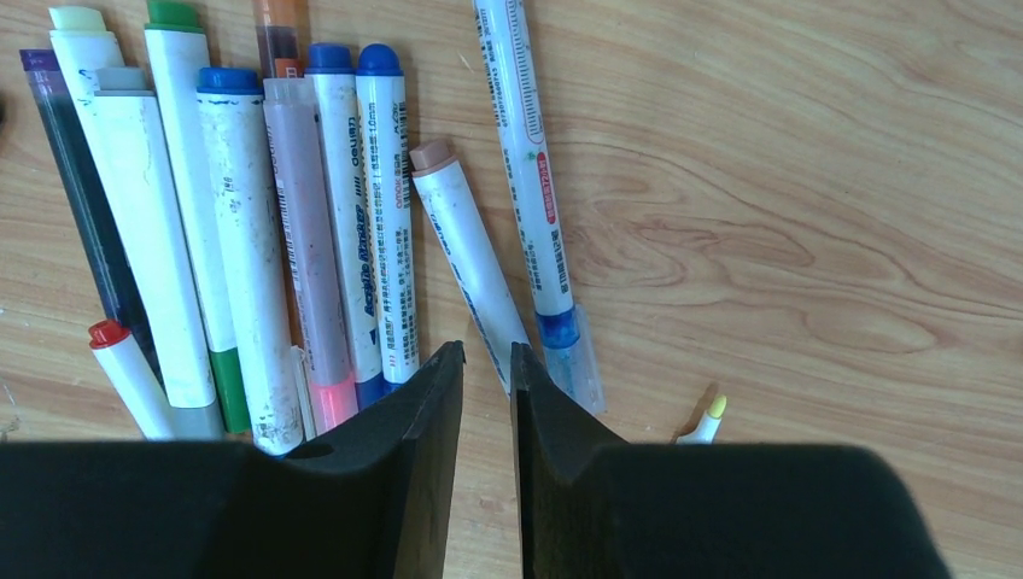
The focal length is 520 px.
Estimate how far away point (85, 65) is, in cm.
12.4
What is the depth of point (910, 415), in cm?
17.1
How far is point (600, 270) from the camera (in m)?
0.154
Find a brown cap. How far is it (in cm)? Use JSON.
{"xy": [431, 156], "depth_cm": 13.3}
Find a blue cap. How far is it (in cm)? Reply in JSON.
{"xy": [378, 59], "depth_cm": 12.4}
